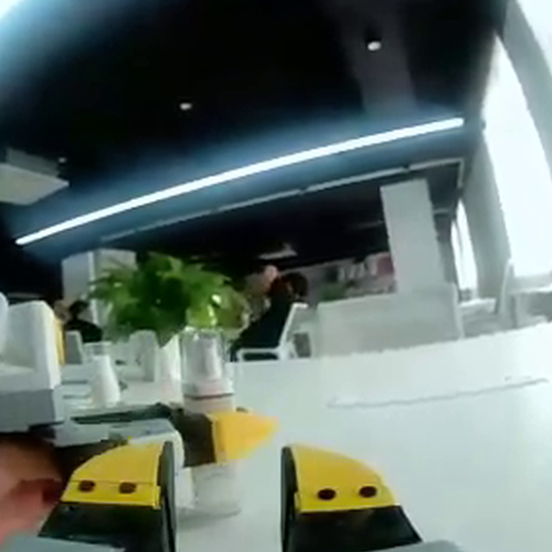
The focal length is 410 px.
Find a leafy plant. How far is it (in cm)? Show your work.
Position in the image: (167, 295)
Opposite edges: (108, 310), (227, 282)
Size in pixels = √((227 - 108)² + (310 - 282)²) = 122 px
Real size ≈ 29.4 cm
Distance from the camera = focal length × real size / size in pixels = 410 × 29.4 / 122 = 98.8 cm
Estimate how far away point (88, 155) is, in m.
3.606
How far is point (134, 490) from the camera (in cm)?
7.6
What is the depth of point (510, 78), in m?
2.438
